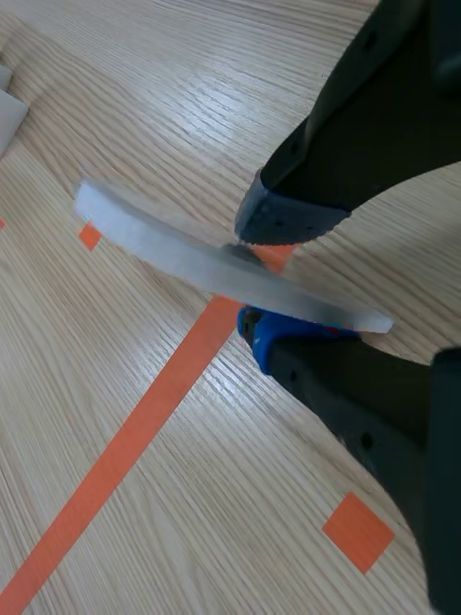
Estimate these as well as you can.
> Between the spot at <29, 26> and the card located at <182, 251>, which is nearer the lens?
The card located at <182, 251>.
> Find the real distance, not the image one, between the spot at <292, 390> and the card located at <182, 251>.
~5.0 cm
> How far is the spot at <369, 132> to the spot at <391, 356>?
Roughly 6.4 cm in a straight line.
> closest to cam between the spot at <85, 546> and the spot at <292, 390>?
The spot at <292, 390>.
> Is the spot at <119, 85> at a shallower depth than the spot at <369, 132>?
no
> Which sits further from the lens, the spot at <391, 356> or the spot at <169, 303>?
That's the spot at <169, 303>.
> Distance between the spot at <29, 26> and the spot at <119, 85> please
Around 16.4 cm.
